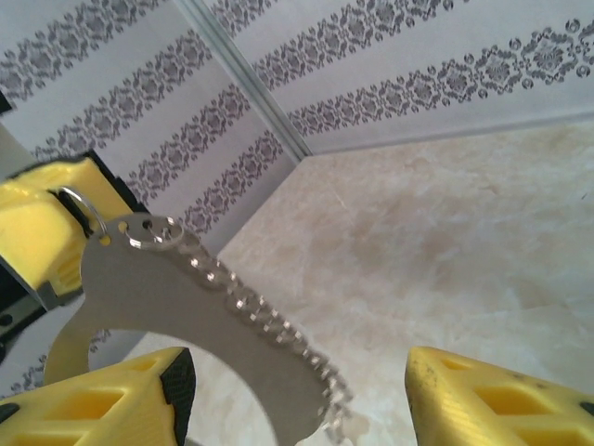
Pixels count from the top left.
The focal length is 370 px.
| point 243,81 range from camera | 83.2 centimeters |
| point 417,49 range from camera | 53.6 centimeters |
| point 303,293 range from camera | 51.0 centimeters |
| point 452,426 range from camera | 6.7 centimeters |
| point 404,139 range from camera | 67.8 centimeters |
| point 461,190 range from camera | 46.4 centimeters |
